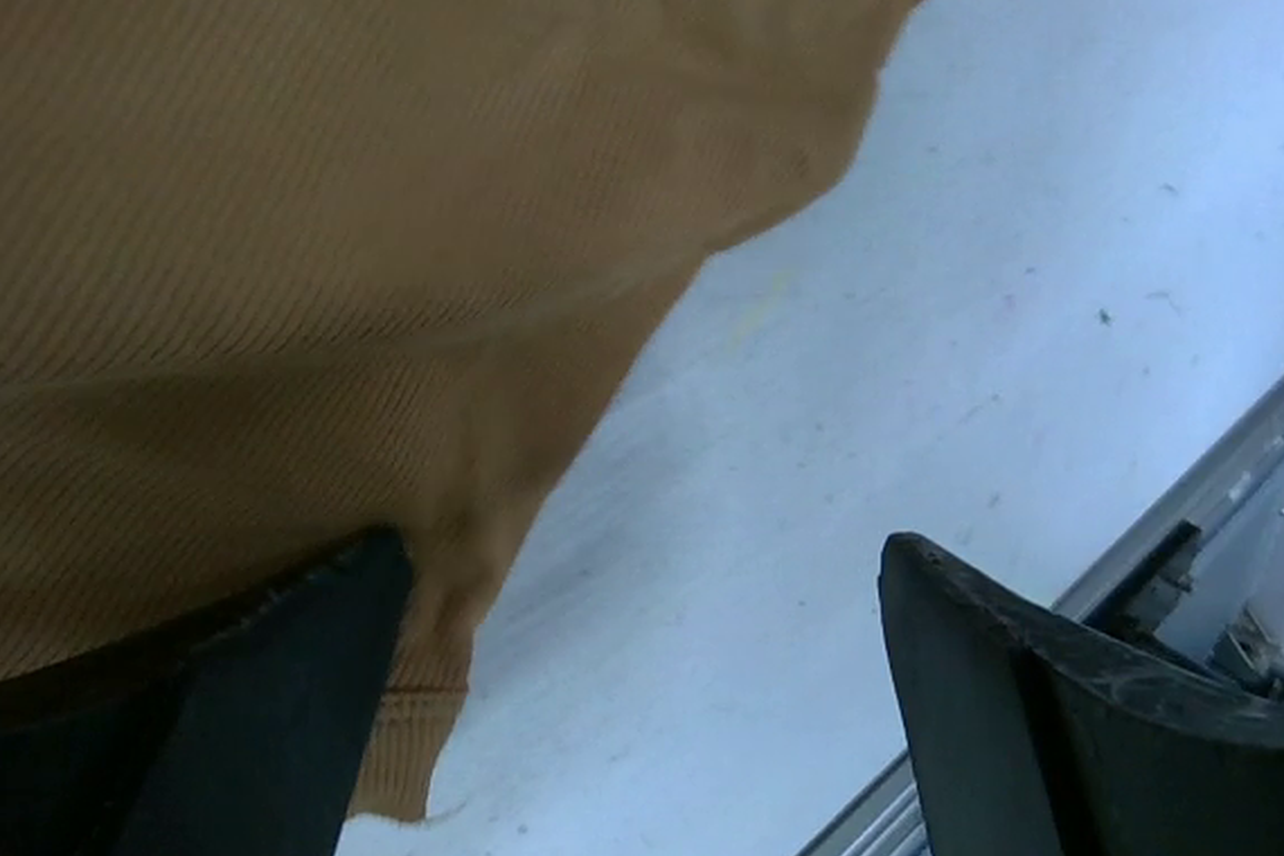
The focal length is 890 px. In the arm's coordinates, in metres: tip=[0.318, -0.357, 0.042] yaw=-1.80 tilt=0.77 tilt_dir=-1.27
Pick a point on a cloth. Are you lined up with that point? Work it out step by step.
Cloth: at (345, 190)
Where the gripper would land if lowered vertically: (549, 488)
Error right in the picture ~ -0.029 m
Error up in the picture ~ 0.060 m
Picture right, in the arm's axes = (cos(yaw), sin(yaw)) = (cos(-1.80), sin(-1.80)) = (-0.227, -0.974)
Picture up, in the arm's axes = (-sin(yaw), cos(yaw)) = (0.974, -0.227)
Move = error right * picture right + error up * picture up = -0.029 * (-0.227, -0.974) + 0.060 * (0.974, -0.227) = (0.065, 0.015) m
Target = tip + move = (0.318, -0.357) + (0.065, 0.015) = (0.383, -0.342) m
Length of the move = sqrt(0.065**2 + 0.015**2) = 0.067 m
Lined up (within 0.02 m)? 0.067 >= 0.02, so no
